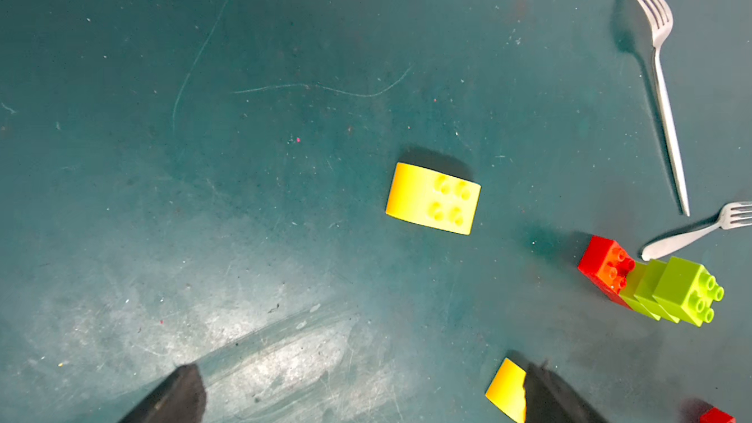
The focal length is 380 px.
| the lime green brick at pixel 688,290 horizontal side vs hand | right |
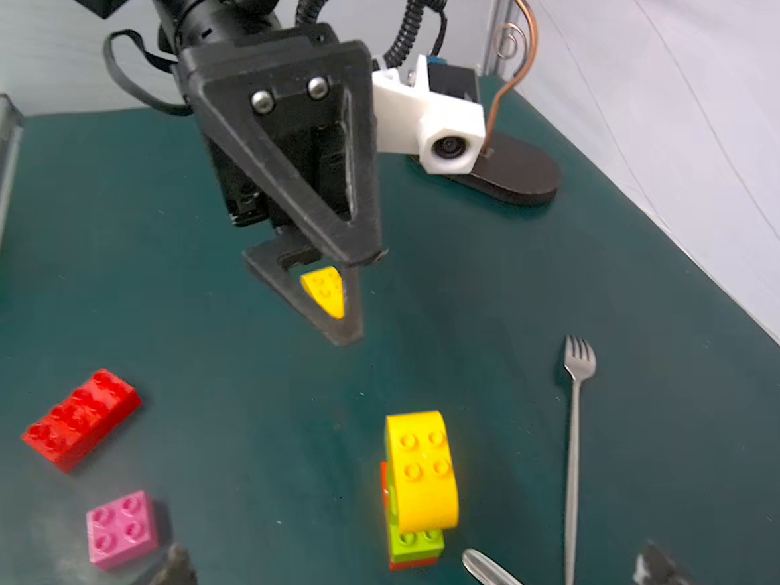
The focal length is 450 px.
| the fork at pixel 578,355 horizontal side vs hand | right |
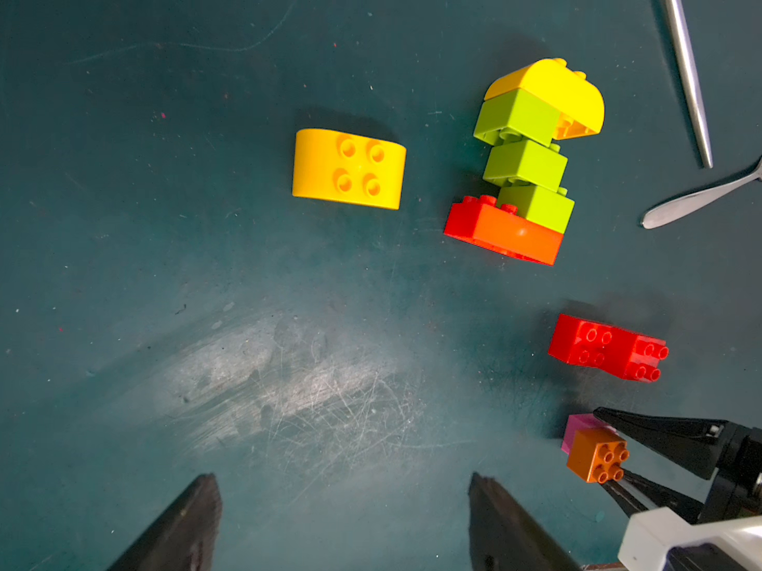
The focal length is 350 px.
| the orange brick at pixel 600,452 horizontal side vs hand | right |
